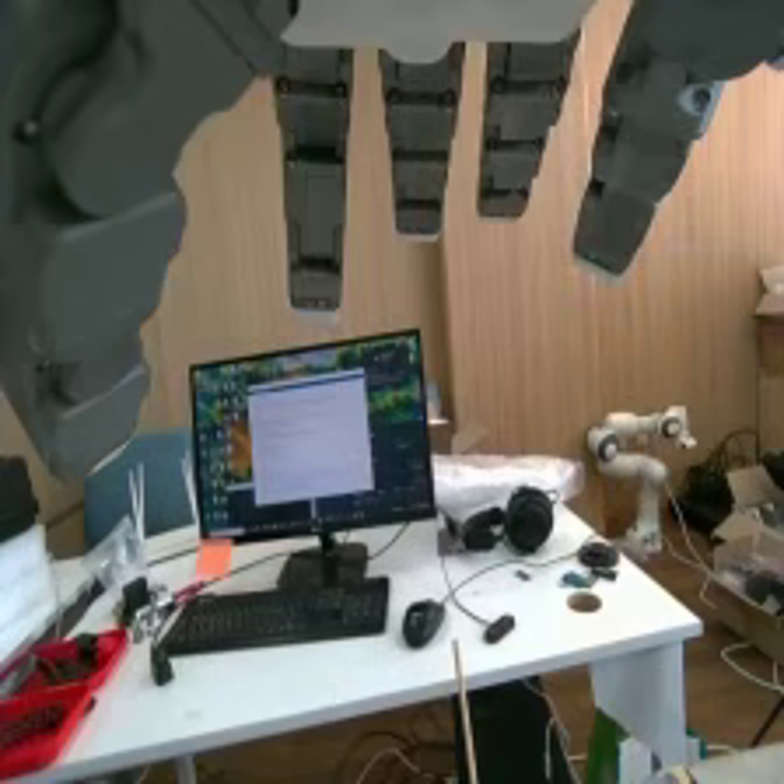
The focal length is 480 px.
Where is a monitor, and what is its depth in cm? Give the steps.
Location: (316, 439)
Opposite edges: (199, 470), (429, 452)
Span in pixels = √((429 - 199)² + (470 - 452)²) = 231 px
True span ≈ 52.6 cm
Distance from the camera = focal length × true span / span in pixels = 480 × 52.6 / 231 = 109.3 cm
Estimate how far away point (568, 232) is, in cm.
267.9
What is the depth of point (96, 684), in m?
0.81
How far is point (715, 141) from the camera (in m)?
2.83
